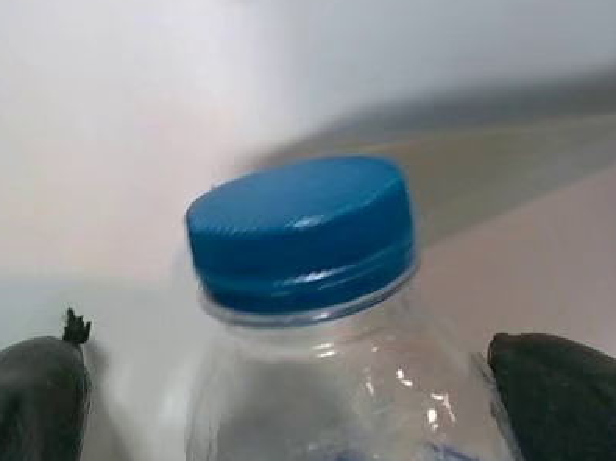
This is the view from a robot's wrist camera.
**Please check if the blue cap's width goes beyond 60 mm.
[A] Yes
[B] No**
B

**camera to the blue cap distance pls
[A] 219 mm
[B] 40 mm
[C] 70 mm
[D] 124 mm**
C

